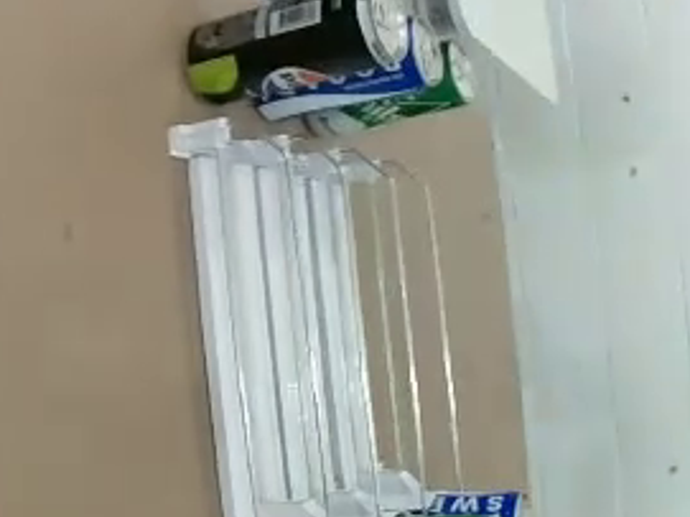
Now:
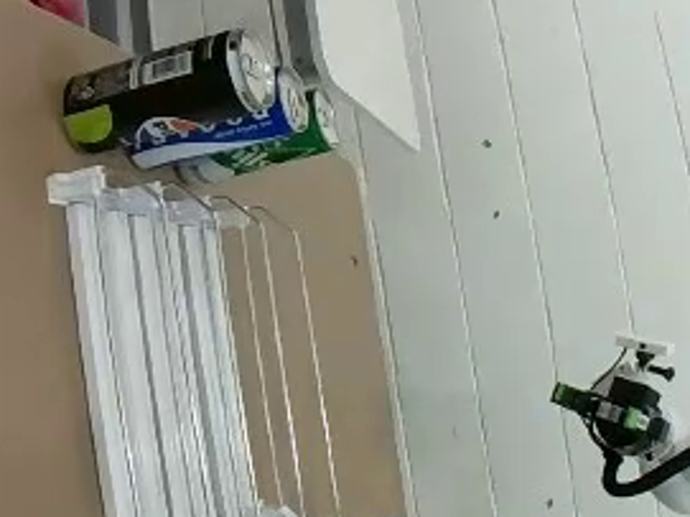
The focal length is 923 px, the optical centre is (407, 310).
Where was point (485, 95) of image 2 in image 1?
[624, 50]
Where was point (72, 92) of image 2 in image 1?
[196, 42]
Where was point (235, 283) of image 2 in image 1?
[364, 240]
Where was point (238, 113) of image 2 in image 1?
[368, 64]
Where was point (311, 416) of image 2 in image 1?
[436, 378]
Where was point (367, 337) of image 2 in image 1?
[499, 296]
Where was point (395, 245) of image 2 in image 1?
[530, 200]
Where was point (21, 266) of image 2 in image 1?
[138, 220]
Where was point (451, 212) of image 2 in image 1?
[588, 169]
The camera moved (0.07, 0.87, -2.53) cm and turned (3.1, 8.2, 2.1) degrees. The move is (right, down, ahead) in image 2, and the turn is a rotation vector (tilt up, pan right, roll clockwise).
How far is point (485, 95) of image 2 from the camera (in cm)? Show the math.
Match in image 1: (624, 50)
Lens distortion: too large to triangulate
Depth by eye ≈ 217.0 cm
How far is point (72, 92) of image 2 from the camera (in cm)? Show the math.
Match in image 1: (196, 42)
Lens distortion: too large to triangulate
Depth by eye ≈ 57.1 cm
